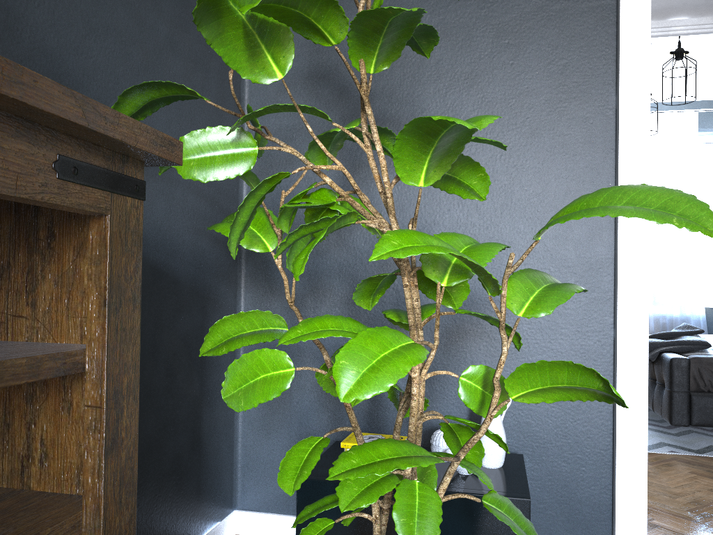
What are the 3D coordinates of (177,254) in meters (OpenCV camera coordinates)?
(-0.56, -0.07, 1.92)

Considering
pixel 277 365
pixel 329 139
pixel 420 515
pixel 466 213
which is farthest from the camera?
pixel 466 213

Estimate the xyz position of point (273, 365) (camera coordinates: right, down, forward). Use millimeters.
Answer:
(-167, 178, 1247)

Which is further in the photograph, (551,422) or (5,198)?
(551,422)

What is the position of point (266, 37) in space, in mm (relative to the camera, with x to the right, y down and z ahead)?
(-159, -423, 1091)

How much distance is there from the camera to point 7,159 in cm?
70

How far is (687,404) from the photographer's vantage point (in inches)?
142

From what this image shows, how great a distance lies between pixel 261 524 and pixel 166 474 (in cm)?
60

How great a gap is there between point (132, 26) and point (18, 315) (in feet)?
3.32

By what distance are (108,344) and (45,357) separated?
0.09 meters

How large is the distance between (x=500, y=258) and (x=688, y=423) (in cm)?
223

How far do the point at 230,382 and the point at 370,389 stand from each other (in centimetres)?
35

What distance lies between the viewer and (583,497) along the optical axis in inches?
82.8

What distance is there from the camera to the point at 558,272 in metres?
2.14

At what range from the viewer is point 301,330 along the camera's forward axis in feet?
4.00

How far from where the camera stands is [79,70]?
146cm

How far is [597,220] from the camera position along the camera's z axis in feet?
6.93

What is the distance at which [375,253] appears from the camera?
976 mm

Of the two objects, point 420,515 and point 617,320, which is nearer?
point 420,515

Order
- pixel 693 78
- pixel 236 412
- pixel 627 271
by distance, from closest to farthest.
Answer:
pixel 627 271, pixel 236 412, pixel 693 78

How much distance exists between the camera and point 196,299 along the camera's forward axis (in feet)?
6.70

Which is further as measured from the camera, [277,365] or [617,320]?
[617,320]

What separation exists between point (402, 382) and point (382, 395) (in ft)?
0.29
